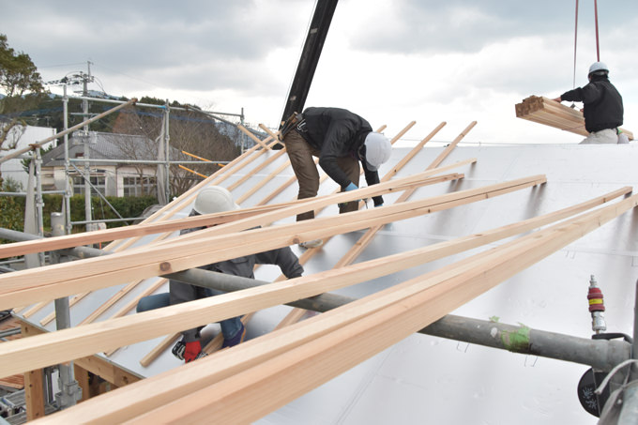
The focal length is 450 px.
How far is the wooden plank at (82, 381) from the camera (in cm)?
441.0
